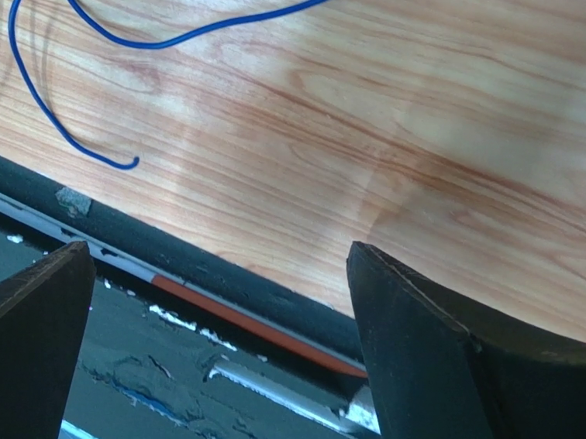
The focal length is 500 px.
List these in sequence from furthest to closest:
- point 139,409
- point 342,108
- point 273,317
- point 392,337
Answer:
point 139,409 > point 273,317 > point 342,108 > point 392,337

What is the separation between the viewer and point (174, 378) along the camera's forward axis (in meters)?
0.227

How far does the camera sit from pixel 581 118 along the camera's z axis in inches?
5.15

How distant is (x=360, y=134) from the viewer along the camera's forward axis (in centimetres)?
14.6

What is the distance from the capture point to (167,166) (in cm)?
16.8

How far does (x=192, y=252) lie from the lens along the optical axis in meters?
0.208

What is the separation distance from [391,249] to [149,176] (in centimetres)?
8.6

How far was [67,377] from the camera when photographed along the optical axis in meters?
0.121

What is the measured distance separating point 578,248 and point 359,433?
0.115m

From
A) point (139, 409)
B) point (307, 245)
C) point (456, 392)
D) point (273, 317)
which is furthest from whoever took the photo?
point (139, 409)

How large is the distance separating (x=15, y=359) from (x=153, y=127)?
0.092 metres

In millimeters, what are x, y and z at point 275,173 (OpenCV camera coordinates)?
(-6, -15, 160)

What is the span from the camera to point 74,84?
6.30 inches

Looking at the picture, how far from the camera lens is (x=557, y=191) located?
0.466ft

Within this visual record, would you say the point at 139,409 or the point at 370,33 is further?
the point at 139,409

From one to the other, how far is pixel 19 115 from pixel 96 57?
4.6 centimetres

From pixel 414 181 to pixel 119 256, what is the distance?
13.7 cm

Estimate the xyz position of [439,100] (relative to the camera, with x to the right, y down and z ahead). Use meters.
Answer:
(0.038, -0.031, 0.136)

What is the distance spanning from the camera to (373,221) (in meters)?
0.160

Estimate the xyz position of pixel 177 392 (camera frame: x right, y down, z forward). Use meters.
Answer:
(-0.054, 0.080, 0.231)

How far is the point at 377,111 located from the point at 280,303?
0.100 metres

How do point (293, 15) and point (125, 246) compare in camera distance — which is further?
point (125, 246)

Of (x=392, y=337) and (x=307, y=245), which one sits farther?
(x=307, y=245)
